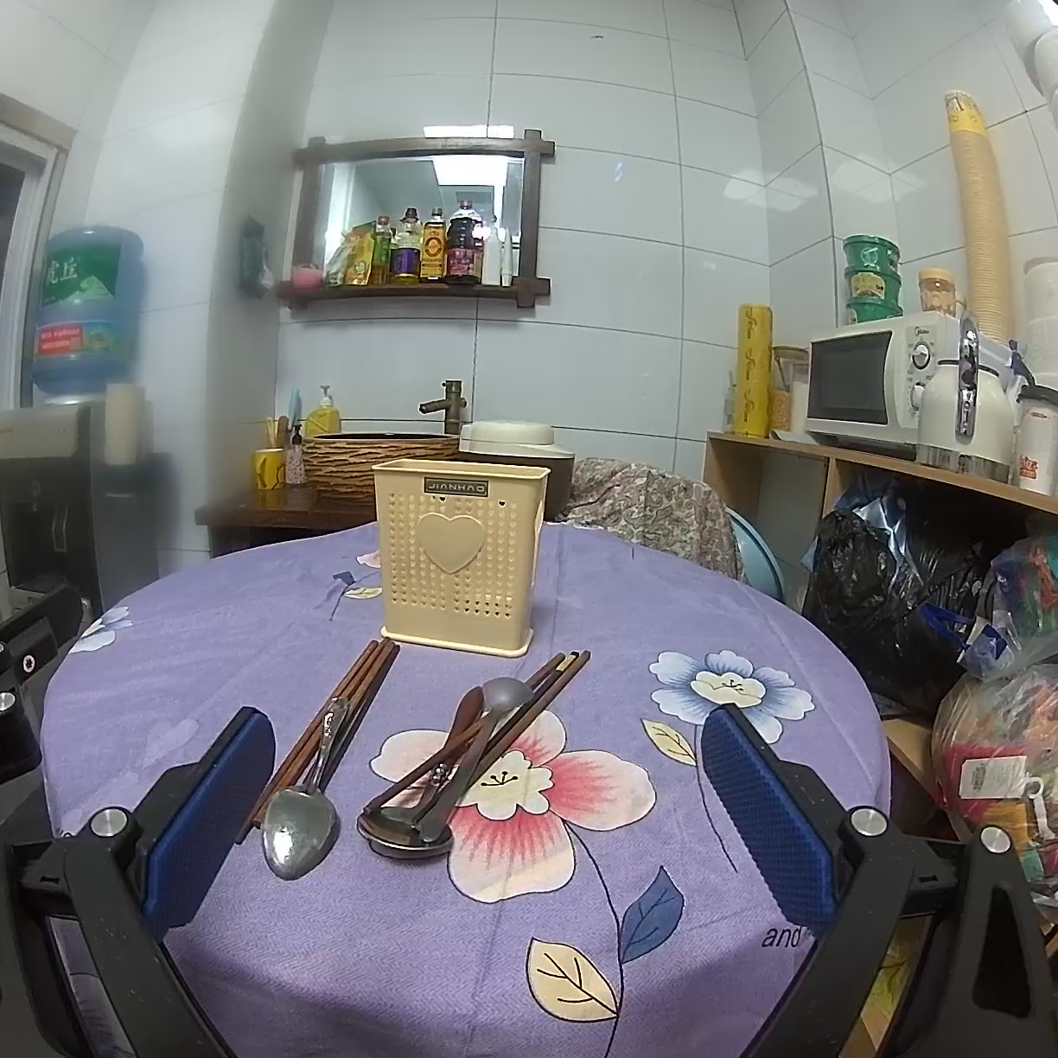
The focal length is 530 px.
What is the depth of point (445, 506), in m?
0.424
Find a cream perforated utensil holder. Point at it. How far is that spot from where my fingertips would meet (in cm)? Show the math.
Where the fingertips would meet: pixel (490, 704), depth ≈ 12.9 cm
Cream perforated utensil holder: pixel (457, 563), depth ≈ 43.6 cm
Forward = object depth - fingertip depth = 43.6 - 12.9 = 30.7 cm
Right of the fingertips ≈ -2.4 cm
Down from the fingertips ≈ -3.2 cm
Straight-line distance = sqrt(forward^2 + right^2 + down^2) = sqrt(30.7^2 + (-2.4)^2 + (-3.2)^2) = 31.0 cm
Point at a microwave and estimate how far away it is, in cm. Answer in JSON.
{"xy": [875, 390], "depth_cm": 78.0}
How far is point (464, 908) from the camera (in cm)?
19.9
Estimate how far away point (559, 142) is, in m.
1.224
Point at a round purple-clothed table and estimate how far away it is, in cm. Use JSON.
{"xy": [702, 908], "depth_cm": 19.1}
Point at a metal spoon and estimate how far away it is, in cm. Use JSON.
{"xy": [302, 826], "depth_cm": 23.0}
